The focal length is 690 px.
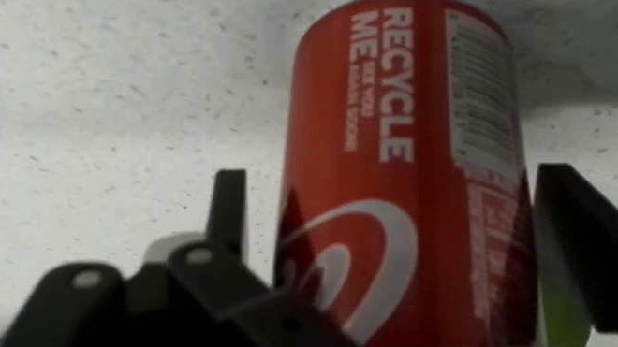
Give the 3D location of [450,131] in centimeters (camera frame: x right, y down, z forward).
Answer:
(2.9, -0.9, 14.2)

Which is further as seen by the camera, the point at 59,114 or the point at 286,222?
the point at 59,114

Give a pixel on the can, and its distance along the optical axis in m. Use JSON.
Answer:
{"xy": [400, 106], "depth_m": 0.144}

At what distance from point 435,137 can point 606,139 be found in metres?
0.101

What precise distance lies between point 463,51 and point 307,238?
55mm

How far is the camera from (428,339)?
0.122 m

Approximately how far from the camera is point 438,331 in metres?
0.123

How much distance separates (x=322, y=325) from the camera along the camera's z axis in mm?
96

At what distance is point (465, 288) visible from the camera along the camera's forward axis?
127 millimetres

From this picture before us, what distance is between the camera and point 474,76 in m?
0.152

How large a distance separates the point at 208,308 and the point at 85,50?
115 mm

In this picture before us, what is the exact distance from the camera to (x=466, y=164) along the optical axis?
139mm

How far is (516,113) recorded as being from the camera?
6.32 inches

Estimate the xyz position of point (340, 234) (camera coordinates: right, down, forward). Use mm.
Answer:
(6, 12, 135)

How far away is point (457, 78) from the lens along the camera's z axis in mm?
149

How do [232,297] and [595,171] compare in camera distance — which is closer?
[232,297]

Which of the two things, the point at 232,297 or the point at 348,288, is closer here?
the point at 232,297

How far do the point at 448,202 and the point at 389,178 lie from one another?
0.040ft
